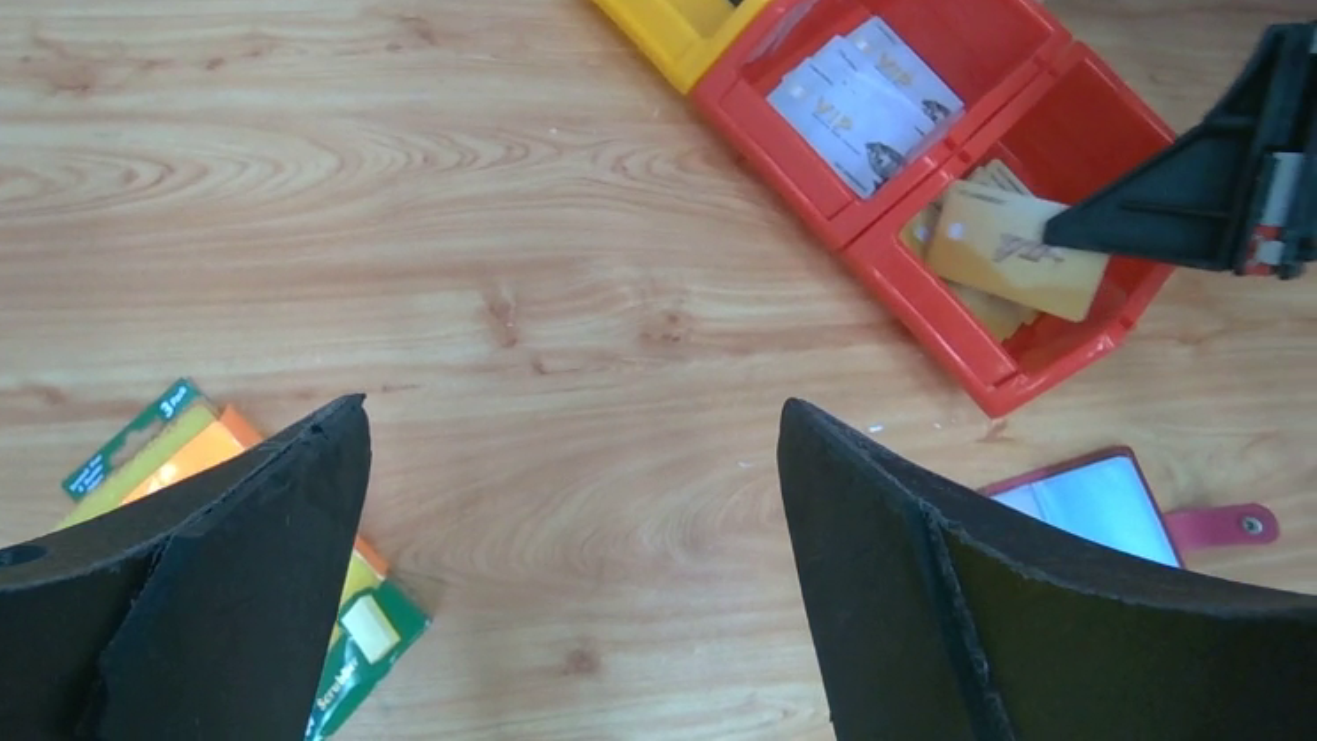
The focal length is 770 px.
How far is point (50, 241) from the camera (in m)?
0.37
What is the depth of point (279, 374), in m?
0.37
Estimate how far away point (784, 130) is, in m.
0.41
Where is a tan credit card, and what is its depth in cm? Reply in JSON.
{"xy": [989, 254], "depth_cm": 40.3}
